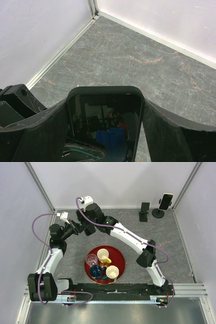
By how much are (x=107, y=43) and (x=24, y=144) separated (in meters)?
0.524

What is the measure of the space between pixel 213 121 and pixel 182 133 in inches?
17.47

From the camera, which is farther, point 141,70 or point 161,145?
point 141,70

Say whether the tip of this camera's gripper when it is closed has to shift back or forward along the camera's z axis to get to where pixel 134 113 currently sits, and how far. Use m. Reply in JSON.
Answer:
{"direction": "back", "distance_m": 0.019}

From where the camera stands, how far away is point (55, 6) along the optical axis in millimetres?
494

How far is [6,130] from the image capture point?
0.061 meters

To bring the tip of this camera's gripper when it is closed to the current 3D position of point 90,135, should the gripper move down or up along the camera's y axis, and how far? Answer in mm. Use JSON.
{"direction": "down", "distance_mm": 39}

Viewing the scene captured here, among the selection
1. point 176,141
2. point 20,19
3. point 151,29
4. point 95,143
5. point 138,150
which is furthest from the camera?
point 151,29

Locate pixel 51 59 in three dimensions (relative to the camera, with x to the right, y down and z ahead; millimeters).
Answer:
(-242, -93, 570)

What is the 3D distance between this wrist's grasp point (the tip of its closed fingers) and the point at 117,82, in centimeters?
33.1

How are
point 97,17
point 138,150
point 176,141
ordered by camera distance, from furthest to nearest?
point 97,17, point 138,150, point 176,141

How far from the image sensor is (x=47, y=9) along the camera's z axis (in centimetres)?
47.4

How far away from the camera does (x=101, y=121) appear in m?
0.138

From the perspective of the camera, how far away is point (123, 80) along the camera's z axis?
47.7 cm

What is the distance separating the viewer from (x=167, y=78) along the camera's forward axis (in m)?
0.461

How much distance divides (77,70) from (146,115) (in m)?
0.432

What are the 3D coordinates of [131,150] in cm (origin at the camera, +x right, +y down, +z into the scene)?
(2.9, 8.4, 15.8)

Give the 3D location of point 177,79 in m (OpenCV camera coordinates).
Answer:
(0.244, -0.005, 0.454)

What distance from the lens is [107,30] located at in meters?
0.578

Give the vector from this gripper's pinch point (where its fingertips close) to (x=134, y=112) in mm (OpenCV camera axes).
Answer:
(29, 10, -20)

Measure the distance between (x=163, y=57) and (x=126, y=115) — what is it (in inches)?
16.87

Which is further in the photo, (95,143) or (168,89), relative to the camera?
(168,89)

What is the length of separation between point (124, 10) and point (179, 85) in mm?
374

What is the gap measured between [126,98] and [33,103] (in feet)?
0.338

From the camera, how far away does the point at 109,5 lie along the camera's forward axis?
58.5 centimetres

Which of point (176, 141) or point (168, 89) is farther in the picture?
point (168, 89)

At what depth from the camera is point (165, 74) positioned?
1.532ft
